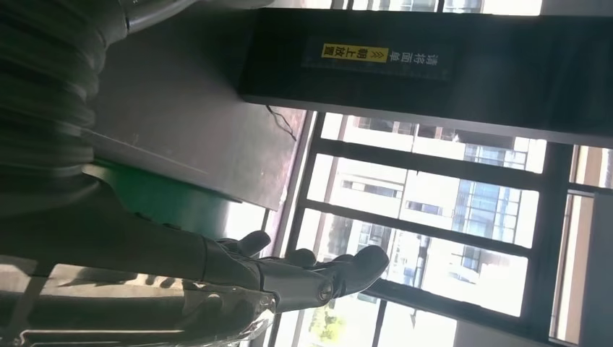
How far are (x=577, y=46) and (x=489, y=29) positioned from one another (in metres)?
0.09

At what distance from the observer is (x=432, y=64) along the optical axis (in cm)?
38.1

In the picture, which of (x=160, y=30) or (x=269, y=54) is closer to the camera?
(x=160, y=30)

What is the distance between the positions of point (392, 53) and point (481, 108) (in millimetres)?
128

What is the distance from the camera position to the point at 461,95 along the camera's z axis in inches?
14.46

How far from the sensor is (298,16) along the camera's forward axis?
0.44 m

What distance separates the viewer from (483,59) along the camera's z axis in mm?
366

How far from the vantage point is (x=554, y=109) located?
0.34m

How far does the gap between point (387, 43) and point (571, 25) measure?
0.657 ft

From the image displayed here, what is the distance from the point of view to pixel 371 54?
0.40 m

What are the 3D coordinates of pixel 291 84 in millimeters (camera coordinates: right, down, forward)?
(-19, -128, 427)

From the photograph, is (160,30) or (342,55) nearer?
(160,30)

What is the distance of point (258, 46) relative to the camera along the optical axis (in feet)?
1.47

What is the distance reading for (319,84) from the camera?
0.42 m

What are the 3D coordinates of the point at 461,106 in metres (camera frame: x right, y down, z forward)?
(0.185, -0.084, 0.366)

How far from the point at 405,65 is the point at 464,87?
76mm

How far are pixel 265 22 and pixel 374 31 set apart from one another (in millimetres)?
157

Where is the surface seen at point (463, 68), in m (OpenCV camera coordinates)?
(0.190, -0.131, 0.371)

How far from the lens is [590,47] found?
33.9 centimetres

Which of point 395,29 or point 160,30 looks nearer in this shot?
point 160,30

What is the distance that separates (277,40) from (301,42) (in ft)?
0.12
